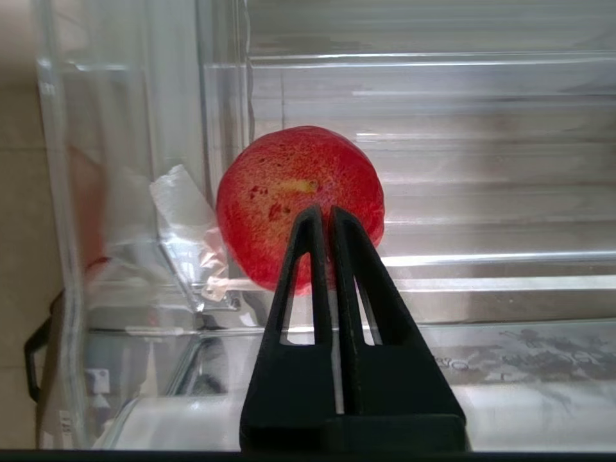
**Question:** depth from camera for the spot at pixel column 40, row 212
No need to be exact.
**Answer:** 1.06 meters

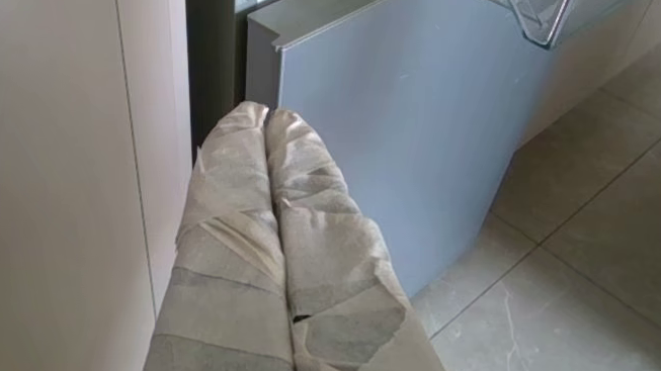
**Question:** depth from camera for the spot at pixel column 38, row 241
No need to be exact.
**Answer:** 0.58 meters

